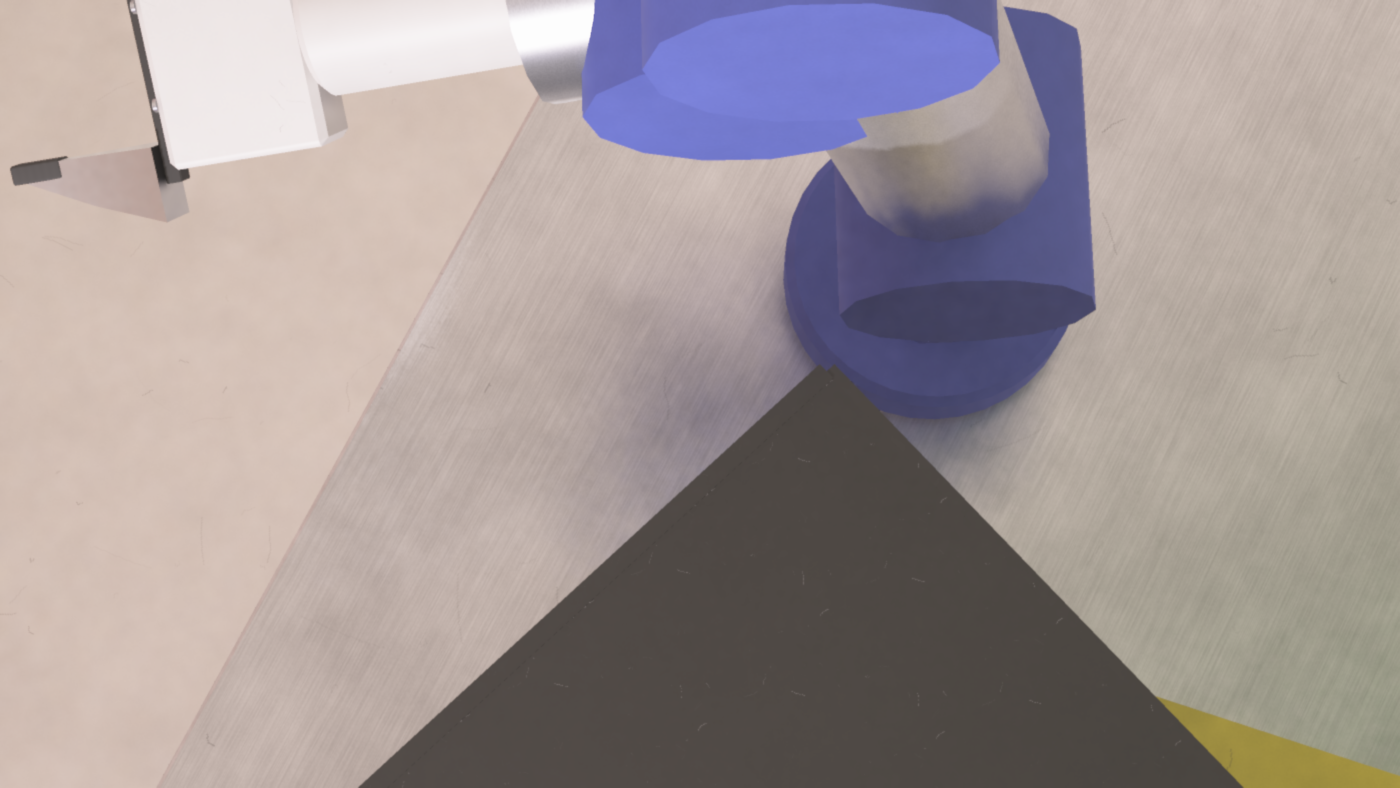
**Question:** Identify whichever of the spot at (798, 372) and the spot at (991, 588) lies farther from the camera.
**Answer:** The spot at (798, 372).

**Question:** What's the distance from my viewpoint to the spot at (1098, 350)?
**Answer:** 1.21 m.

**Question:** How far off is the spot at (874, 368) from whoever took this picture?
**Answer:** 1.17 m.

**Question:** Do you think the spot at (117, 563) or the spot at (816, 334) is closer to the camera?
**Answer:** The spot at (816, 334).

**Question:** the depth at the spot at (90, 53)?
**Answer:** 1.88 m.

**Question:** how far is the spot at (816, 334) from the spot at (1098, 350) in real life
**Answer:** 0.14 m.

